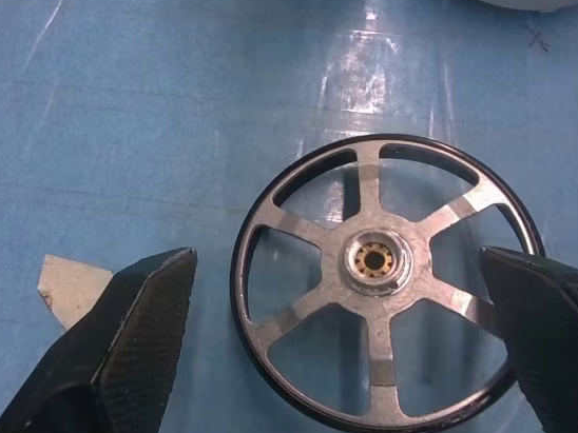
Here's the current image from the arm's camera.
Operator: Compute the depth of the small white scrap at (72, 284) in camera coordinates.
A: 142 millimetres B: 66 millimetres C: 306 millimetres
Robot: A
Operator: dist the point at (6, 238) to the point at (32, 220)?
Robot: 11 millimetres
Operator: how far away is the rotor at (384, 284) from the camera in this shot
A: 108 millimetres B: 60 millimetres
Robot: A
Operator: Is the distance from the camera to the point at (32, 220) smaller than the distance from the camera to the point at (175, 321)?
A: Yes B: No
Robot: B
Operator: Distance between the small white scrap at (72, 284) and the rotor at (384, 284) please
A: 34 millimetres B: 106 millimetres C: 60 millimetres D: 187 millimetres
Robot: B
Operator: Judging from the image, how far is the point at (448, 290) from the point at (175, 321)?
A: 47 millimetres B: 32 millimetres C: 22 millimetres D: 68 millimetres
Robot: D
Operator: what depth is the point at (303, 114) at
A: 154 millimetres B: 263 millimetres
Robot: A
